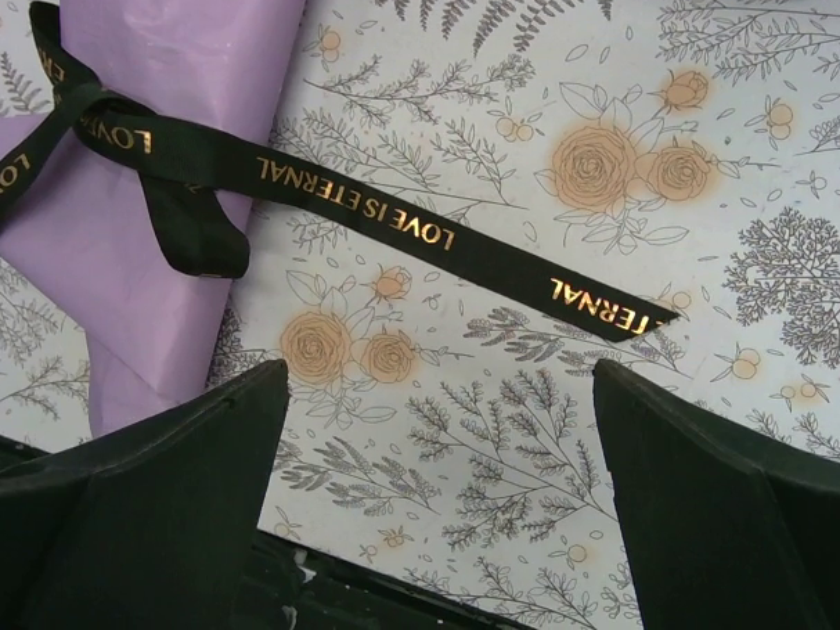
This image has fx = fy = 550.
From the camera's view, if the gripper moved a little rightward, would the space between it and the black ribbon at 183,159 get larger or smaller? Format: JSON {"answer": "larger"}
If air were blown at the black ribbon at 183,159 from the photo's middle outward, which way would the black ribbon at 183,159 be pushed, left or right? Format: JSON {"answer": "left"}
